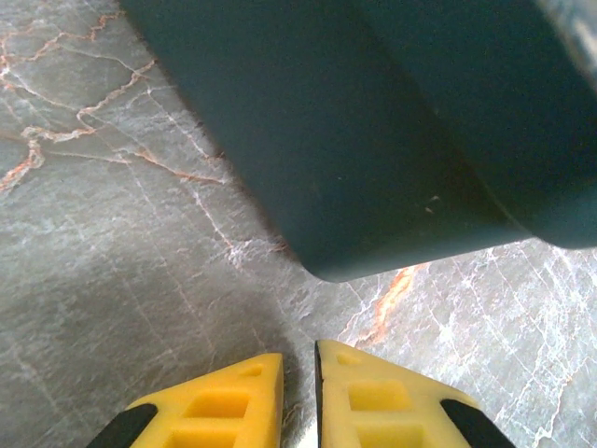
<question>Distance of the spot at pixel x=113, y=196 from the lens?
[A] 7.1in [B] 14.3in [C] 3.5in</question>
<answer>C</answer>
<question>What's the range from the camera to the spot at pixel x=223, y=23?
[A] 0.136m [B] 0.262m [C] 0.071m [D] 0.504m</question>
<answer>C</answer>
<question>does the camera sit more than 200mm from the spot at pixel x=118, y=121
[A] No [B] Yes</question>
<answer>A</answer>
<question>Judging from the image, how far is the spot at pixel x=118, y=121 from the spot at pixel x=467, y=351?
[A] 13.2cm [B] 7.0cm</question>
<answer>A</answer>
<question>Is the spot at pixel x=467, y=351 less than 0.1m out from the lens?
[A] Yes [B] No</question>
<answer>B</answer>
